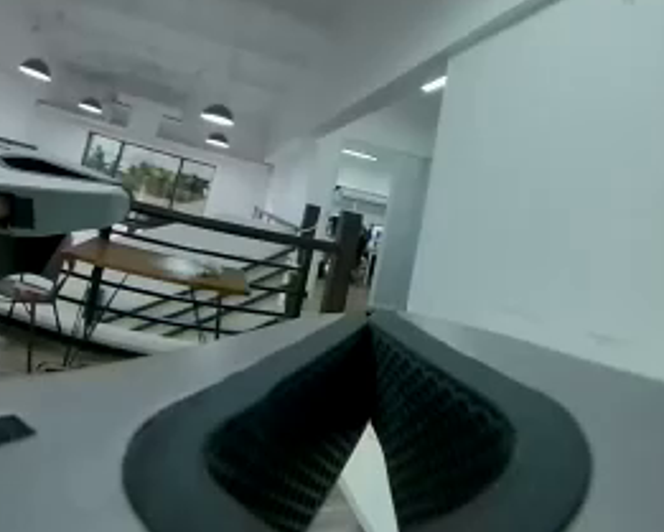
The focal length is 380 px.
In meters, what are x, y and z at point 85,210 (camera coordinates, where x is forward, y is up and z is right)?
(0.217, 0.025, -0.150)

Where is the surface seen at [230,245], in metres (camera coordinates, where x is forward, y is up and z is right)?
(3.792, 0.171, -0.988)

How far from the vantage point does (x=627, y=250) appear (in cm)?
82.3

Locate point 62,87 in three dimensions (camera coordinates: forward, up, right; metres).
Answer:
(5.023, 2.441, -4.370)

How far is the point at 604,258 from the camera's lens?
889 millimetres

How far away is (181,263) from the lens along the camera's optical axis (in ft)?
8.06

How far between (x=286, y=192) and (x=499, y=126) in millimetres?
4134

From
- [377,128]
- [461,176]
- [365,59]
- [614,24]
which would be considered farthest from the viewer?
[377,128]

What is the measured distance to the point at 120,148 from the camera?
5.41 metres

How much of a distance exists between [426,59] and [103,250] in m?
2.24

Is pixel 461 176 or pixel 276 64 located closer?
pixel 461 176

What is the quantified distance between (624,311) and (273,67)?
5681 mm

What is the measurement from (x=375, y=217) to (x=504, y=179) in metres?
4.17

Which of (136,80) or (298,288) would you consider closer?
(298,288)

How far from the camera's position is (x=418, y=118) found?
15.617 ft

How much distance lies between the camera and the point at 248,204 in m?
5.67

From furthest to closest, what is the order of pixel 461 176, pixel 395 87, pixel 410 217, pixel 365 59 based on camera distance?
1. pixel 410 217
2. pixel 365 59
3. pixel 395 87
4. pixel 461 176

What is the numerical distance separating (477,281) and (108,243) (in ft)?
7.66

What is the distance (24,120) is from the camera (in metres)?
5.08

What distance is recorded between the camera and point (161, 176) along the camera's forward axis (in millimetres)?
5554

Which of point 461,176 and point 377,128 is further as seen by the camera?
point 377,128

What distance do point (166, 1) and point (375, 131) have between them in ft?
11.10

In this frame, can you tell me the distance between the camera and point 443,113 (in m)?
1.71
